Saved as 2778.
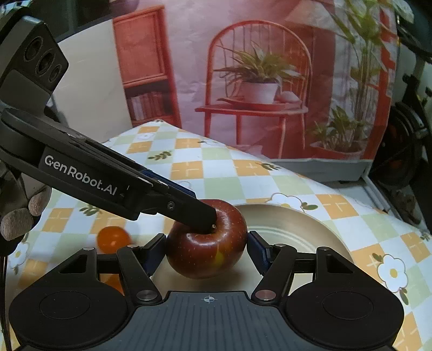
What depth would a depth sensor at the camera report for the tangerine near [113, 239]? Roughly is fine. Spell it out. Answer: Twenty centimetres
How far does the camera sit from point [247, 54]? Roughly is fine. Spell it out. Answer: Sixty centimetres
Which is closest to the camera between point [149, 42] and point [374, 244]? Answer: Point [374, 244]
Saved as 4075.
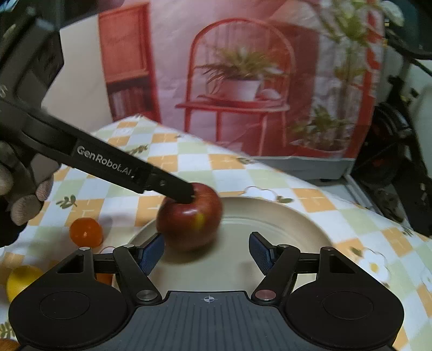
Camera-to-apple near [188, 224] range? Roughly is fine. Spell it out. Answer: Sixteen centimetres
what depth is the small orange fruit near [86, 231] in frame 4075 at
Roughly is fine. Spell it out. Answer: Nineteen centimetres
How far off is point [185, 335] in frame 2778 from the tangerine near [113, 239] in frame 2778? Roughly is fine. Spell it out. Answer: Nineteen centimetres
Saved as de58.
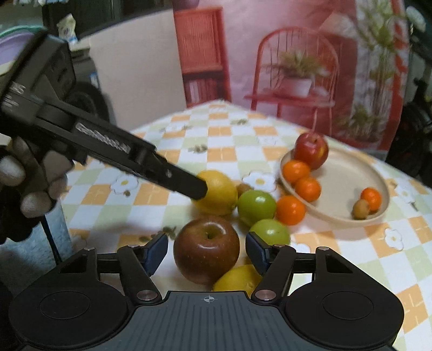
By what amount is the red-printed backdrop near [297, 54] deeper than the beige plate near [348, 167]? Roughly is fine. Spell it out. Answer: Thirty-seven centimetres
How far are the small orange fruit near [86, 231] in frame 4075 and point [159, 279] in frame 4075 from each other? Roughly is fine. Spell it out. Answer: Ten centimetres
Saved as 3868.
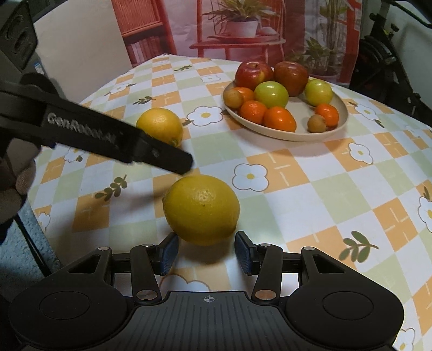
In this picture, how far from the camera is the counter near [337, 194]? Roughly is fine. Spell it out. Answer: Eighteen centimetres
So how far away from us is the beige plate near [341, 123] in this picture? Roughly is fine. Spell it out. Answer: Twenty-two centimetres
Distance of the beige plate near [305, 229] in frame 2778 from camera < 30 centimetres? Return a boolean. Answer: True
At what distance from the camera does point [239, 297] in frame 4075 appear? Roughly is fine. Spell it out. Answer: Six centimetres
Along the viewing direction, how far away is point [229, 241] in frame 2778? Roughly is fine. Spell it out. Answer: Thirteen centimetres
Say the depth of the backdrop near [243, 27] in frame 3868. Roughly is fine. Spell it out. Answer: Sixty-eight centimetres
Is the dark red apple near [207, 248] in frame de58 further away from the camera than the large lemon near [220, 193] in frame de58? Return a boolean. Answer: False
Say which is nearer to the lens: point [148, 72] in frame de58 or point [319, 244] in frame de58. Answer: Point [319, 244] in frame de58
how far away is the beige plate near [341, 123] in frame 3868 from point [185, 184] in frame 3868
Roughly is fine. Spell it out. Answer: Twenty-four centimetres
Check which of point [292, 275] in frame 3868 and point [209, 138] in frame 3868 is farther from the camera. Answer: Point [209, 138] in frame 3868
